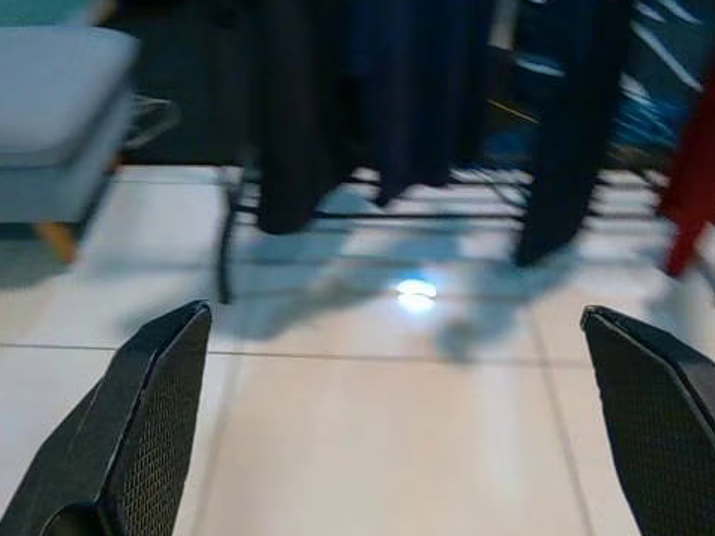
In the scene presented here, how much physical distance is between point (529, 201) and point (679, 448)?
0.884 m

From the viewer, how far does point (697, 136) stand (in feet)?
3.218

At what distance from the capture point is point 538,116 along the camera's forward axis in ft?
2.834

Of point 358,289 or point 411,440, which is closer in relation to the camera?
point 411,440

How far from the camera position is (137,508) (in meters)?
0.074

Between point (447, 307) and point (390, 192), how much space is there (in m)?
0.264

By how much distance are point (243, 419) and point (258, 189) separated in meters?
0.341

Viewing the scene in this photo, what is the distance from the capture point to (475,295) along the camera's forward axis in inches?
43.04

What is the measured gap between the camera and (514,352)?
100.1 centimetres

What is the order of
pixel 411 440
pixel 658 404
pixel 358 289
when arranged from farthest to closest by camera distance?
1. pixel 358 289
2. pixel 411 440
3. pixel 658 404

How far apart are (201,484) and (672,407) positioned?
0.838 meters

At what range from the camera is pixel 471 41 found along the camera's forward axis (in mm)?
865

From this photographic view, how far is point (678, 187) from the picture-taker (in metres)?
1.057

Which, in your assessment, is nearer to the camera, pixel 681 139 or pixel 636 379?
pixel 636 379

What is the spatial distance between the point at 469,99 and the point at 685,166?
40.2 cm

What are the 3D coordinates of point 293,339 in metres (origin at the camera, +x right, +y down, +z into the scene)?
(-0.108, 0.118, 1.011)

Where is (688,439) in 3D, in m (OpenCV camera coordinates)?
(0.042, 0.022, 0.079)

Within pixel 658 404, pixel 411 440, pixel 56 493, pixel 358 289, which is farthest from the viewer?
pixel 358 289

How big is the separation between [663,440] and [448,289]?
1.027 m

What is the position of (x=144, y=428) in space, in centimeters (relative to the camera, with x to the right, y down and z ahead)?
(-2.7, 2.0, 7.7)

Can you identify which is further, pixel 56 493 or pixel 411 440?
pixel 411 440

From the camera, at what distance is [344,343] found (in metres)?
1.005

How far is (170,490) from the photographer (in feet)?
0.286
